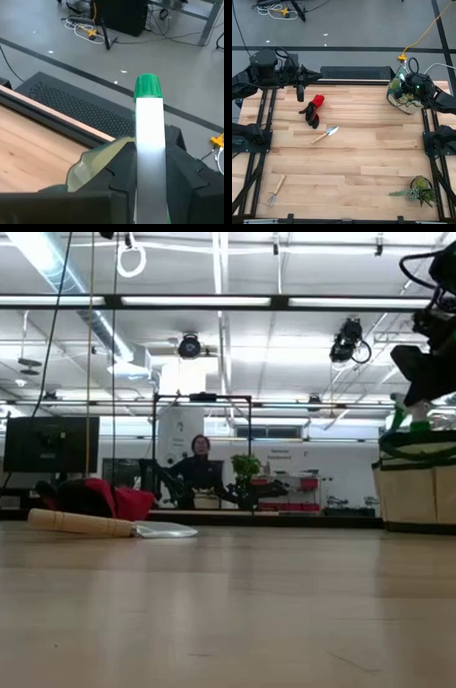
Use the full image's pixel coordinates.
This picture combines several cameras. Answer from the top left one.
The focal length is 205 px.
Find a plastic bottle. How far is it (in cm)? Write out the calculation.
Position in the image: (149, 145)
Opposite edges: (137, 151), (164, 150)
Apparent span = sqrt((164 - 137)**2 + (151 - 150)**2) = 27 px
Real span ~ 1.3 cm
Distance = focal length * real span / apparent span = 205 * 1.3 / 27 = 9.9 cm
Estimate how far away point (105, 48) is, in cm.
214.9
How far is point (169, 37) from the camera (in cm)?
245.4
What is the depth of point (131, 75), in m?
1.889
